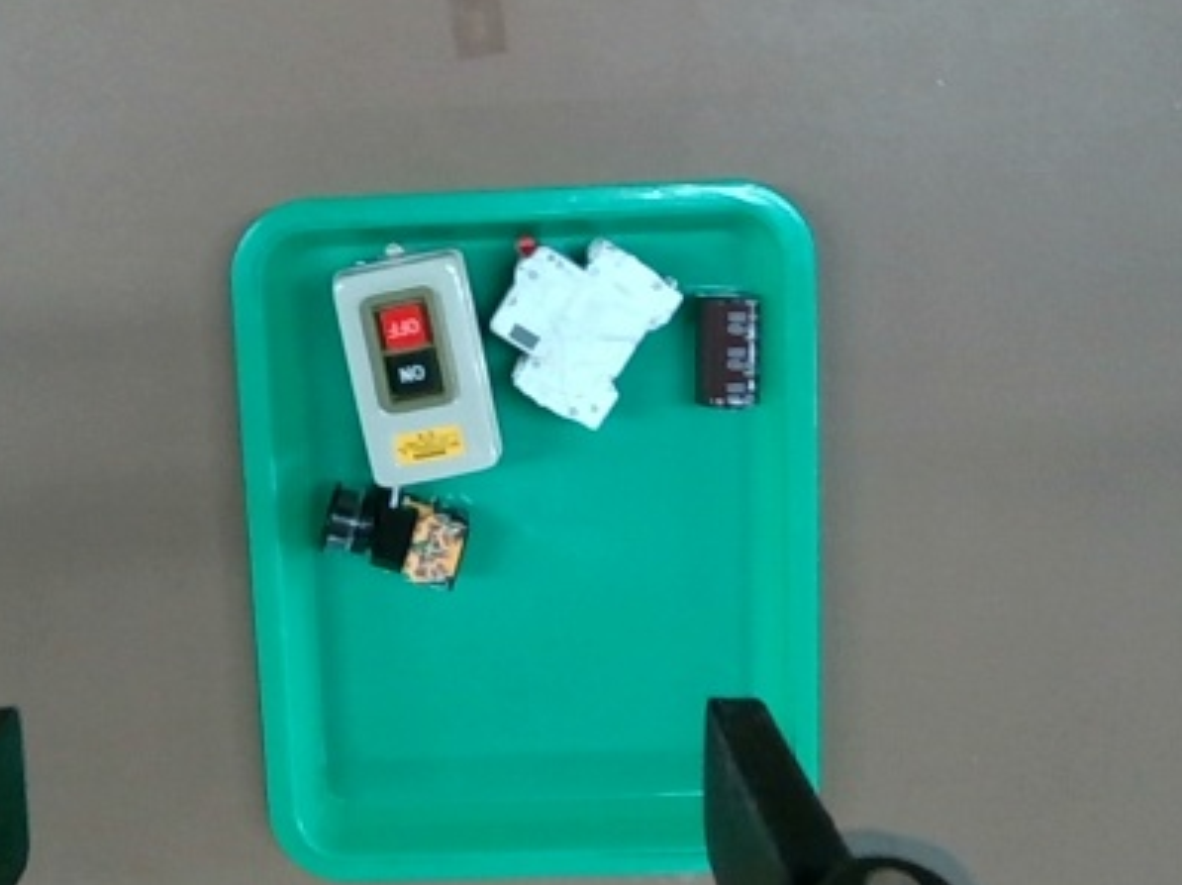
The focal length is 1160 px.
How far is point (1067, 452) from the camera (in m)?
0.551
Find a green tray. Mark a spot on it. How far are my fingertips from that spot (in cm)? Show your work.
Where the fingertips would meet: at (370, 724), depth ≈ 16.4 cm
Green tray: at (503, 723), depth ≈ 57.4 cm
Ahead = object depth - fingertip depth = 57.4 - 16.4 = 41.0 cm
Right of the fingertips ≈ 4.0 cm
Down from the fingertips ≈ 15.5 cm
Straight-line distance = sqrt(ahead^2 + right^2 + down^2) = sqrt(41.0^2 + 4.0^2 + 15.5^2) = 44.0 cm
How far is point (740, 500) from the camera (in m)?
0.556
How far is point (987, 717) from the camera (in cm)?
56.8
